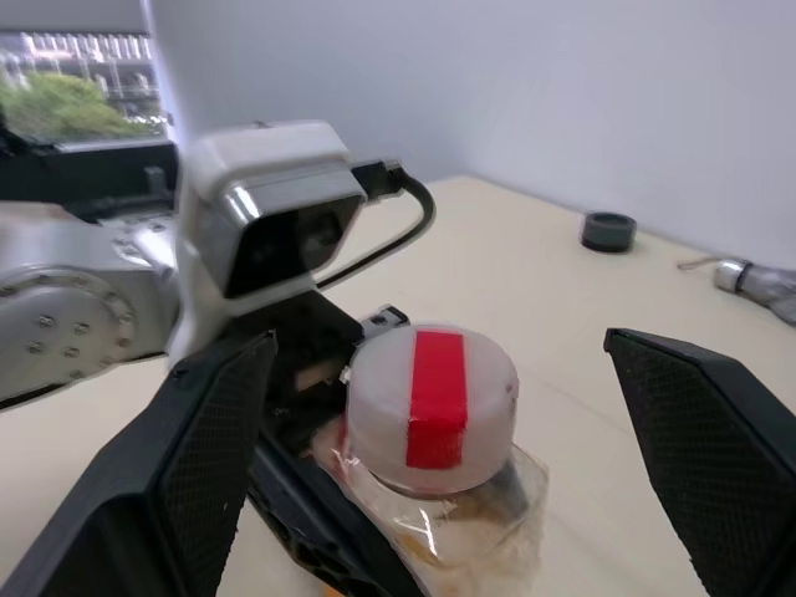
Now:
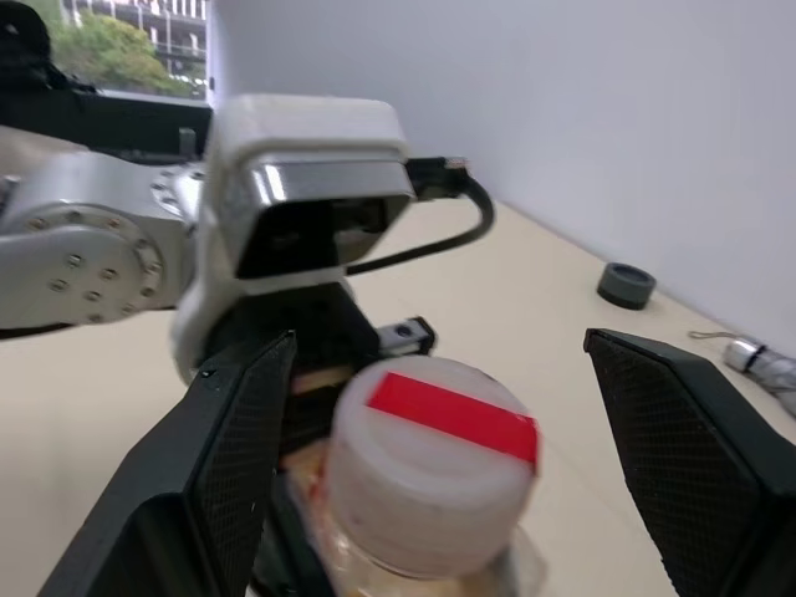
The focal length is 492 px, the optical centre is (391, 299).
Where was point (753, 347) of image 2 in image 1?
[739, 266]
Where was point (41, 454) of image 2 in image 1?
hidden
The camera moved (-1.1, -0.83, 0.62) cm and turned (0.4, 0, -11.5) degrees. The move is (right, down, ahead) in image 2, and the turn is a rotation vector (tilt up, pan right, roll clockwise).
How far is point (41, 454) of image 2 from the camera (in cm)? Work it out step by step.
Match in image 1: hidden, so can't triangulate
Depth by eye ≈ 28.5 cm
